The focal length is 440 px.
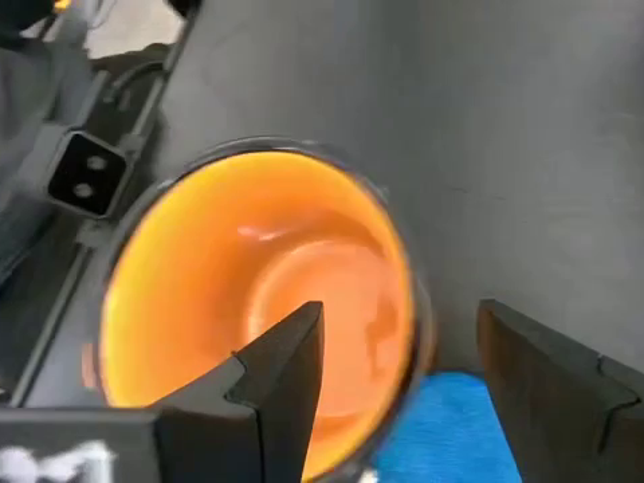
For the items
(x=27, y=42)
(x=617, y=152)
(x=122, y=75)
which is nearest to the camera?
(x=617, y=152)

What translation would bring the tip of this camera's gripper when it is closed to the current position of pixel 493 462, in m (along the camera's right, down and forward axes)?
(0.050, 0.071, 0.062)

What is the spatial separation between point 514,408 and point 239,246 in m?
0.135

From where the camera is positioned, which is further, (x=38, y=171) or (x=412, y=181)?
(x=38, y=171)

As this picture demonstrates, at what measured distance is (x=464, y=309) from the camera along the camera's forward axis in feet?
0.655

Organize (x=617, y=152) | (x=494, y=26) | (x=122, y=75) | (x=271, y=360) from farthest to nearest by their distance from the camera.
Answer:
(x=122, y=75)
(x=494, y=26)
(x=617, y=152)
(x=271, y=360)

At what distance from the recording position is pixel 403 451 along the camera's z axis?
7.33 inches

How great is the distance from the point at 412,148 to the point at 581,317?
0.379 ft

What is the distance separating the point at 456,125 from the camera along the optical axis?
0.223 m

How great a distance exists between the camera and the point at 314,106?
25.5 cm

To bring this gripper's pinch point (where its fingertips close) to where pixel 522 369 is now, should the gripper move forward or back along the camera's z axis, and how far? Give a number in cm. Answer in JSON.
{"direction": "back", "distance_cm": 2.9}

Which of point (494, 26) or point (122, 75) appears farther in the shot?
point (122, 75)

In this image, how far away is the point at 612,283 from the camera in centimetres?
18.0

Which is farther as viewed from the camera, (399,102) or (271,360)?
(399,102)

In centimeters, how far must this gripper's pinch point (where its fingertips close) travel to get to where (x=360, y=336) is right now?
10.1

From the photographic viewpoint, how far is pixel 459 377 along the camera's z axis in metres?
0.188

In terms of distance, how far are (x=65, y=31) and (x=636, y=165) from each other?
2.570 ft

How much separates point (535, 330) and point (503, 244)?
12.8cm

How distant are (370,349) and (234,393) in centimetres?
14.7

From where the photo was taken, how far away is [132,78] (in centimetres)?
29.0

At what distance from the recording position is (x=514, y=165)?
0.207 metres

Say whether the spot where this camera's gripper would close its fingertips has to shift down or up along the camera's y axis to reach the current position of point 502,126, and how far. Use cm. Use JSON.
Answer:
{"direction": "up", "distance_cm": 7.7}

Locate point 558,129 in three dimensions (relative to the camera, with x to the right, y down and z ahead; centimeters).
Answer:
(11.6, -5.5, 20.4)

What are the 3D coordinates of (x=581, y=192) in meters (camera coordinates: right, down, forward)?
(0.122, -0.023, 0.194)

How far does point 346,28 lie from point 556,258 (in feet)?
0.584

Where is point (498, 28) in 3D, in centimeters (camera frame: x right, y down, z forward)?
(9.6, -11.5, 22.8)

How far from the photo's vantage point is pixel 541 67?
0.703ft
